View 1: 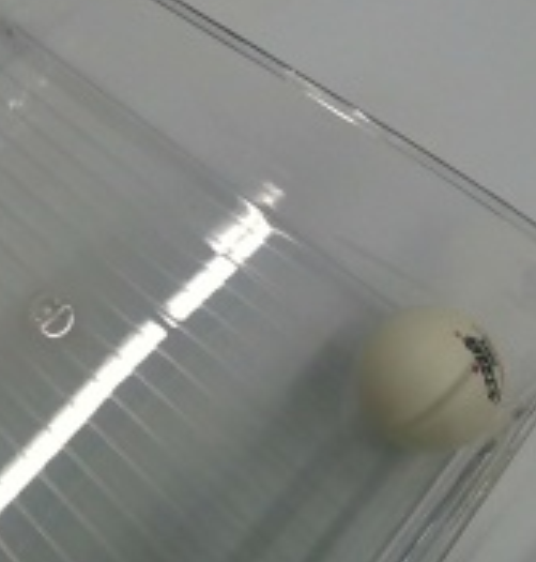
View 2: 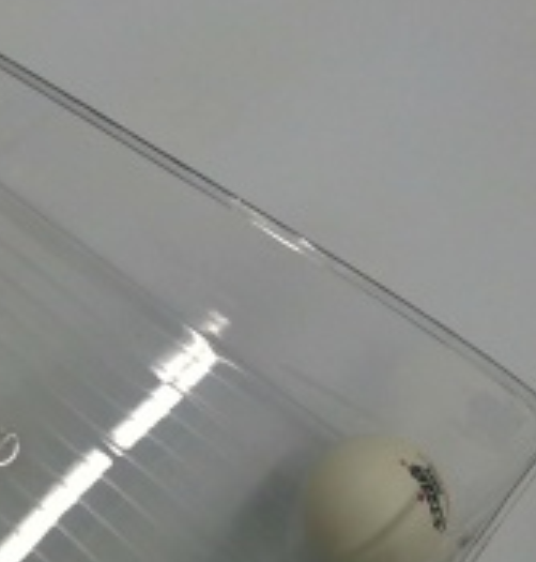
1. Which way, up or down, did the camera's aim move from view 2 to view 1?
down
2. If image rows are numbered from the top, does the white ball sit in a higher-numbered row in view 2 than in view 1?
yes
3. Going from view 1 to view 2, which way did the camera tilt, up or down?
up
